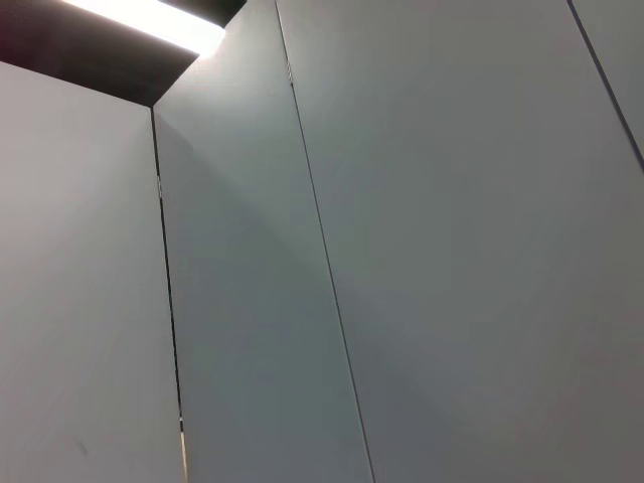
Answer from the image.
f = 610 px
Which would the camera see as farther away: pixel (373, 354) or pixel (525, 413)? Pixel (373, 354).
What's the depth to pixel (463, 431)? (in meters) 0.620 m.
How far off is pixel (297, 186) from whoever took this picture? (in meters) 0.879 m.
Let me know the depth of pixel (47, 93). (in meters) 1.110 m.
